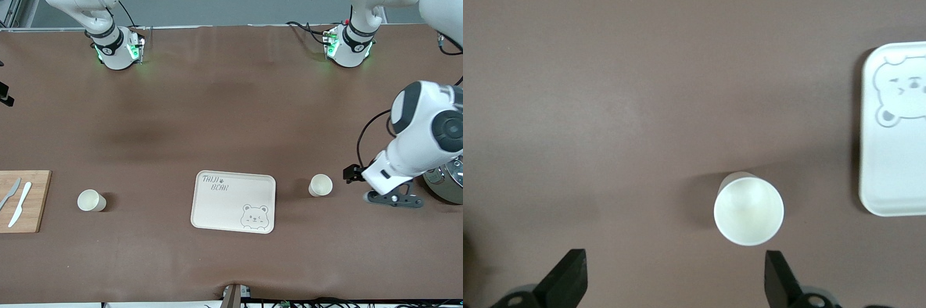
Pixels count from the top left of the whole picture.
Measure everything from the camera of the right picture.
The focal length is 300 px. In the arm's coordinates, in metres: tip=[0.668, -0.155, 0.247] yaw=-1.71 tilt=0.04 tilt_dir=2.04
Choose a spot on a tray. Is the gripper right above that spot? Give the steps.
Tray: at (904, 156)
Spot straight below the gripper: (693, 177)
Offset right in the picture ≈ 0.280 m
Offset up in the picture ≈ 0.026 m
Picture right, in the arm's axes = (cos(yaw), sin(yaw)) = (cos(-1.71), sin(-1.71)) = (-0.139, -0.990)
Picture up, in the arm's axes = (-sin(yaw), cos(yaw)) = (0.990, -0.139)
Move = offset right × picture right + offset up × picture up = 0.280 × (-0.139, -0.990) + 0.026 × (0.990, -0.139) = (-0.013, -0.281) m
Goal = tip + move = (0.668, -0.155) + (-0.013, -0.281) = (0.655, -0.436) m
Distance to move = √((-0.013)² + (-0.281)²) = 0.281 m
Lined up (within 0.02 m)? 0.281 ≥ 0.02, so no
